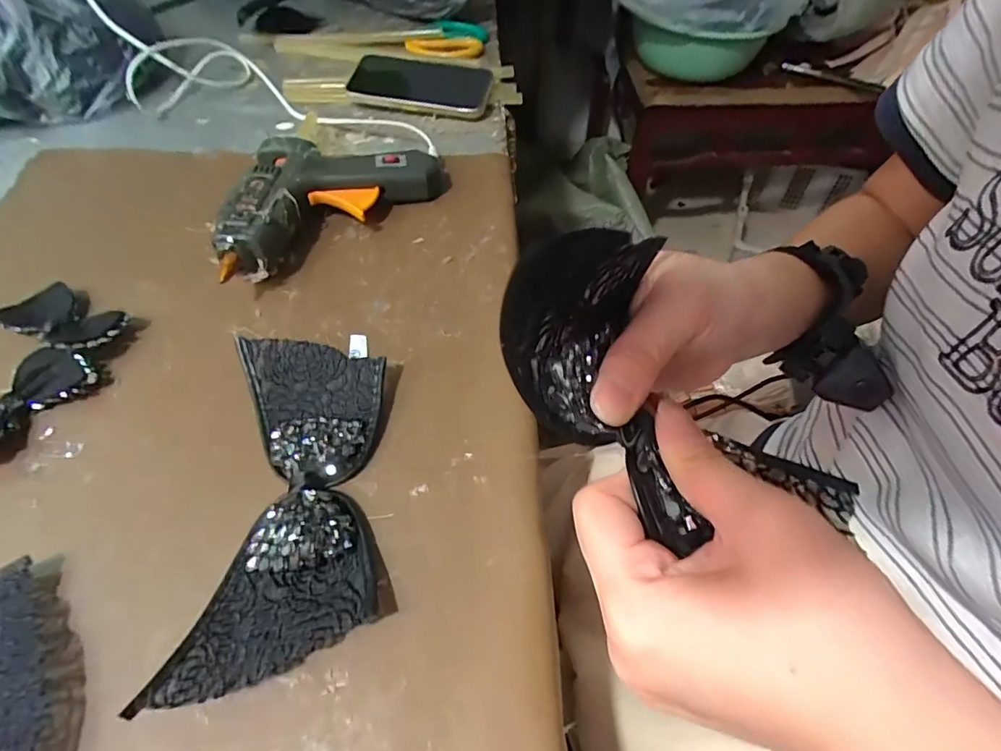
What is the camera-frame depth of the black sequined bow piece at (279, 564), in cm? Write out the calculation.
Opposite edges: (321, 343), (209, 700)
Actual span parallel to the image plane ~ 21.3 cm
Span in the image = sqrt((321 - 209)**2 + (700 - 343)**2) = 374 px
Focal length ~ 500 px
Distance from the camera = focal length * actual span / span in the image = 500 * 21.3 / 374 = 28.5 cm
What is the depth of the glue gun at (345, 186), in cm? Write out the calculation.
Opposite edges: (218, 267), (440, 160)
Actual span parallel to the image plane ~ 21.2 cm
Span in the image = sqrt((440 - 218)**2 + (267 - 160)**2) = 246 px
Distance from the camera = focal length * actual span / span in the image = 500 * 21.2 / 246 = 43.1 cm
